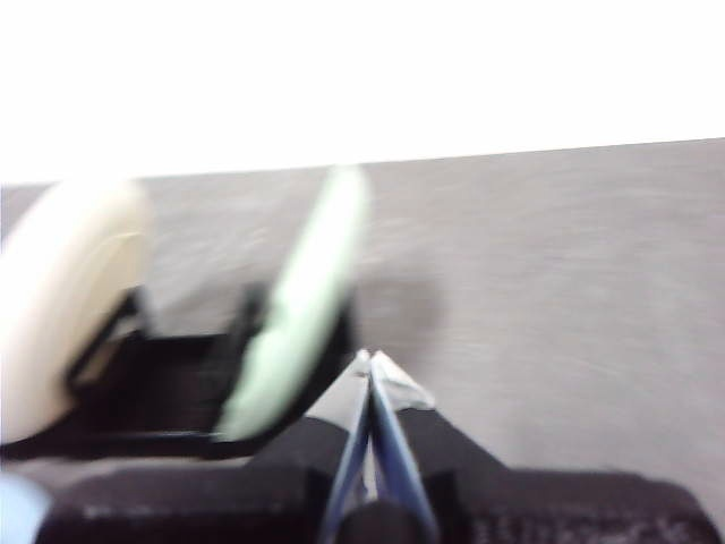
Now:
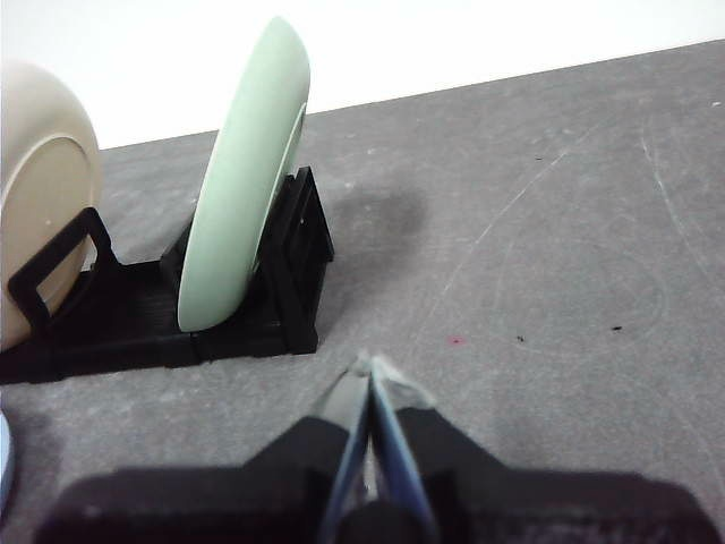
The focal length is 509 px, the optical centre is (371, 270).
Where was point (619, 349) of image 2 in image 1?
hidden
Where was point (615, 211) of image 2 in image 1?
[626, 332]
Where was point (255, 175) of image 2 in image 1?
[316, 327]
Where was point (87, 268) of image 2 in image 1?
[122, 337]
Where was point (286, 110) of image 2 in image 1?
[346, 263]
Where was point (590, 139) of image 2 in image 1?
[603, 241]
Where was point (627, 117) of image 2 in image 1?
[638, 219]
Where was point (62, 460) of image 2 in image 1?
out of view
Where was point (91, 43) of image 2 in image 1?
[123, 80]
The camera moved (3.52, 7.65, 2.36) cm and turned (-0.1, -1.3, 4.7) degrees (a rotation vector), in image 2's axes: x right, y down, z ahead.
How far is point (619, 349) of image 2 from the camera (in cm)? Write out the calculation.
Match in image 1: hidden, so can't triangulate
Depth by eye: about 27.7 cm
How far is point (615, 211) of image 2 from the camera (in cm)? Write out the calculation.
Match in image 1: (626, 332)
Lens distortion: small
Corrected for the turn = (626, 332) rotated by (0.1, 1.3, -4.7) degrees = (645, 310)
Parallax in y = 310 - 211 = 99 px
Pixels from centre = 310 - 270 = 40 px
Depth = (focal length * move down - pixels from centre * move ahead) / parallax = (509 * 7.65 - 40 * 2.36) / 99 = (3893.85 - 94.4) / 99 = 3799.45 / 99 = 38.4 cm
